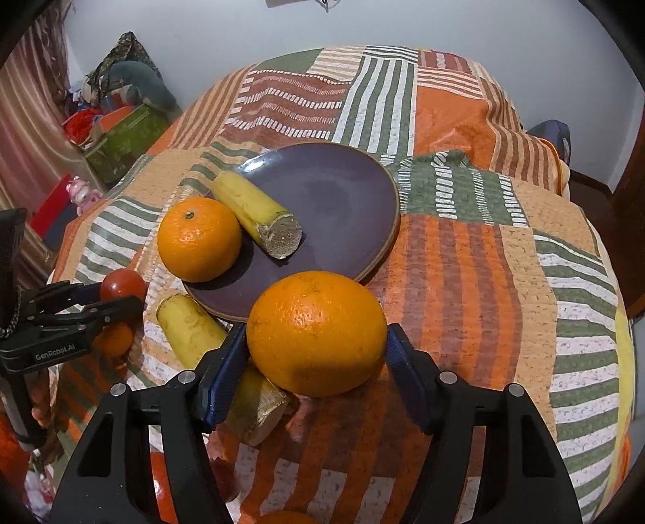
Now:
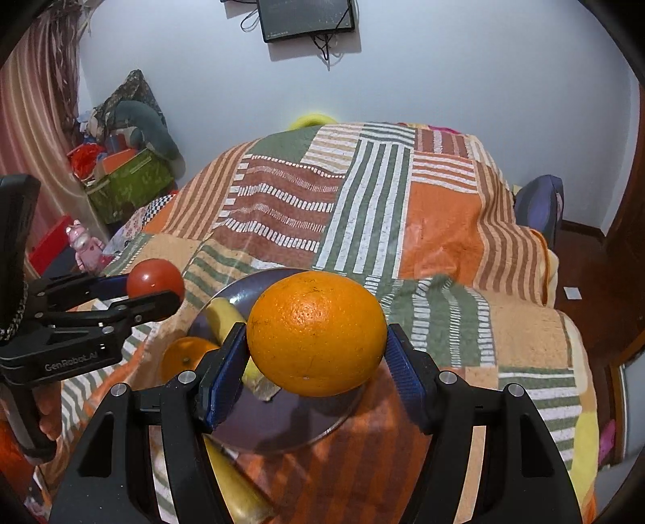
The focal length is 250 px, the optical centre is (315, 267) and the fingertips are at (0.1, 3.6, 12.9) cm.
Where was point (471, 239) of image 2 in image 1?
[482, 126]
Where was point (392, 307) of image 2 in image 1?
[411, 169]
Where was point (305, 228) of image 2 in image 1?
[315, 122]
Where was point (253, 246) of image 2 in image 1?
[262, 137]
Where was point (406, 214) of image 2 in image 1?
[415, 107]
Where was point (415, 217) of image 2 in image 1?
[424, 108]
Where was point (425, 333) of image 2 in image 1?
[450, 192]
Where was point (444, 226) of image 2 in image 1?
[454, 115]
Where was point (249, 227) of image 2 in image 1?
[257, 122]
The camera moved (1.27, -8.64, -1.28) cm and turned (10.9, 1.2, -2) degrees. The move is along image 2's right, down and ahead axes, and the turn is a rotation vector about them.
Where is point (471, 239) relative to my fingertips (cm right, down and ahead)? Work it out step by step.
In image 1: (482, 126)
Lens distortion: too large to triangulate
Depth by eye: about 26.3 cm
Right of the camera: about 19.2 cm
Down from the camera: about -3.4 cm
Offset = (right, down, depth) - fingertips = (19.2, -3.4, 26.3) - (0.1, 3.6, 12.9) = (19.1, -7.0, 13.4) cm
Between the fingers? no
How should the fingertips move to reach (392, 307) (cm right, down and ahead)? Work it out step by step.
In image 1: (411, 169)
Lens distortion: too large to triangulate
Depth by eye: about 23.2 cm
Right of the camera: about 7.5 cm
Down from the camera: about 3.9 cm
Offset = (right, down, depth) - fingertips = (7.5, 3.9, 23.2) - (0.1, 3.6, 12.9) = (7.4, 0.3, 10.3) cm
Between the fingers? no
